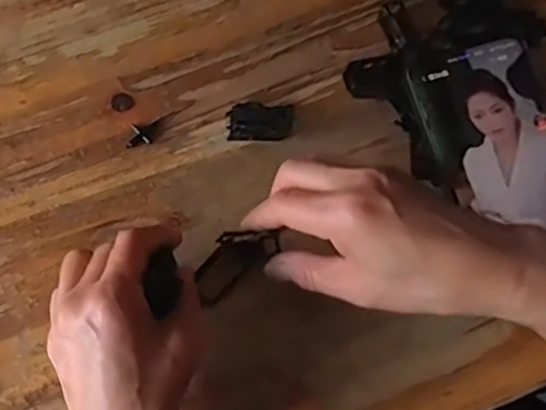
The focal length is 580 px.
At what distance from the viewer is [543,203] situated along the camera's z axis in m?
0.387

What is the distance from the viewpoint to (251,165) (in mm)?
387

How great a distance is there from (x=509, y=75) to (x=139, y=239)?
0.857ft

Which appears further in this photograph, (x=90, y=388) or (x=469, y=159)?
(x=469, y=159)

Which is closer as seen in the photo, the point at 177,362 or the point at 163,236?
the point at 177,362

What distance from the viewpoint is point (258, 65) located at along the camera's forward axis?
16.62 inches

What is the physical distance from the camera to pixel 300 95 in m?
0.420

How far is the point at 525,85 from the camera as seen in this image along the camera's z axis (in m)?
0.403

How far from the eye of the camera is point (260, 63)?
424 millimetres

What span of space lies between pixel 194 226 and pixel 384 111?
0.159 m

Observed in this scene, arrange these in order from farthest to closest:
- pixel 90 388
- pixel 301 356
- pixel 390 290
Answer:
pixel 301 356
pixel 390 290
pixel 90 388

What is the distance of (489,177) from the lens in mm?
386

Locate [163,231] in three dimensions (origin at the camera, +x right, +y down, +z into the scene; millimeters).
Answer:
(-59, 15, 303)

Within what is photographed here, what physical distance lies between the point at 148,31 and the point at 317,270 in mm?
224

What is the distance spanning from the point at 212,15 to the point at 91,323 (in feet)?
0.876

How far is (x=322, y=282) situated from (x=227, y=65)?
186 millimetres

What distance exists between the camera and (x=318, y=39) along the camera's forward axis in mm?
437

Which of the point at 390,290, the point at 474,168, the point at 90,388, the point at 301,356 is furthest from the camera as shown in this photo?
the point at 474,168

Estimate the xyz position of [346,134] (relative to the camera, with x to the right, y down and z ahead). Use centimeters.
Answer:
(4.7, -4.8, 41.3)

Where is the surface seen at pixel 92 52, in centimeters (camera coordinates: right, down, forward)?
(-13.1, -11.0, 40.4)

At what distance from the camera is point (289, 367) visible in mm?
342

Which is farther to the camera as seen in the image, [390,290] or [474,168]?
[474,168]

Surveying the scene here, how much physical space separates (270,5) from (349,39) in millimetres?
64
